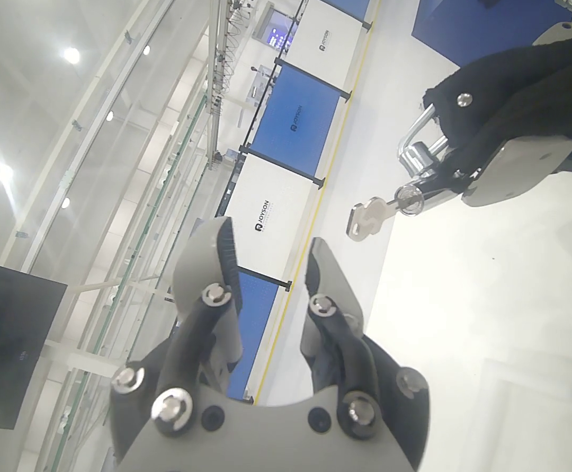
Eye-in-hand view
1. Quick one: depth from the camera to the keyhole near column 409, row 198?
Looks like 0.14 m.
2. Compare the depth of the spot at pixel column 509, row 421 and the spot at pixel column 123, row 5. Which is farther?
The spot at pixel column 123, row 5 is further.
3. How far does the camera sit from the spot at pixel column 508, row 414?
Maybe 0.29 m.
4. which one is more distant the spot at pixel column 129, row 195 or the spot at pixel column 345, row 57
The more distant is the spot at pixel column 129, row 195.
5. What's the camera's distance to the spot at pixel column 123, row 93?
Estimated at 4.23 m.
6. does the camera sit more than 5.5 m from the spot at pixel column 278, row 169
No
